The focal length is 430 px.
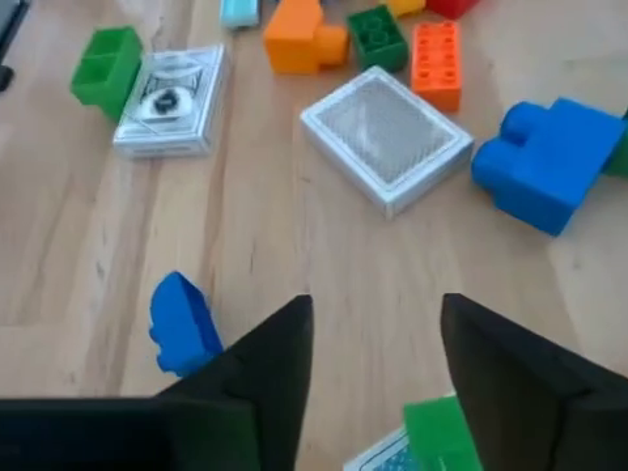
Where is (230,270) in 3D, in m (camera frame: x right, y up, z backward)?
(-0.048, -0.020, -0.252)

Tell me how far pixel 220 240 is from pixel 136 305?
61 millimetres

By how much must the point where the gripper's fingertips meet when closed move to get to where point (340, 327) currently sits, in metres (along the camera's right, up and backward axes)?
(-0.002, -0.030, -0.114)

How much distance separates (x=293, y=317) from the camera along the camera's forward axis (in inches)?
3.51

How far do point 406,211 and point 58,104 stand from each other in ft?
0.997

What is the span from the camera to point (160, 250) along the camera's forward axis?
0.269m

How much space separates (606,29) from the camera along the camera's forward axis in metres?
0.285

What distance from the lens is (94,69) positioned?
0.313 meters

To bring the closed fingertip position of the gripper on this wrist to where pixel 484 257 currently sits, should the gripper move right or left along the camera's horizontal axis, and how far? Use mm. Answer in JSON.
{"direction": "right", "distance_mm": 76}

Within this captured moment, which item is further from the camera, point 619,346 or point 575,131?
point 575,131

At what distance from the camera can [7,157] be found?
1.112 feet

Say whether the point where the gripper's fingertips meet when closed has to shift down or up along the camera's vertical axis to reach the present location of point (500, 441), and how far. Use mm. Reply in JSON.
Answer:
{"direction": "down", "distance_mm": 18}

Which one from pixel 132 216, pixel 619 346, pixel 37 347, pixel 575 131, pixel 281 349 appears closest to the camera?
pixel 281 349

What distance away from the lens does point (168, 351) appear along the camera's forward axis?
201 mm

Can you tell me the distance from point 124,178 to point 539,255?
0.892 feet

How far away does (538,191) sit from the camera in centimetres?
20.4

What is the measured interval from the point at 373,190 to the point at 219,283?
0.341ft

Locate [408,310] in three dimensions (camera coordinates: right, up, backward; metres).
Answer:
(0.050, -0.039, -0.219)

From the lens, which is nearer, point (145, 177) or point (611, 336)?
point (611, 336)

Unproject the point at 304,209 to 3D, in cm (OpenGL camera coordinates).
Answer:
(-0.6, 1.6, -26.2)

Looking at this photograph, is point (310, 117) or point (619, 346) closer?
point (619, 346)

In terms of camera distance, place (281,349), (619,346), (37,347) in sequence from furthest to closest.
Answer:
(37,347) → (619,346) → (281,349)

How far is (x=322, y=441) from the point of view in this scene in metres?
0.198

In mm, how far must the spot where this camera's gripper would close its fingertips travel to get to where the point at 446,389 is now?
115

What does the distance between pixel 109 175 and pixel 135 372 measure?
0.147 metres

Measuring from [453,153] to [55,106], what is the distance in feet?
1.056

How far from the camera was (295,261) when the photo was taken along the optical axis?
247mm
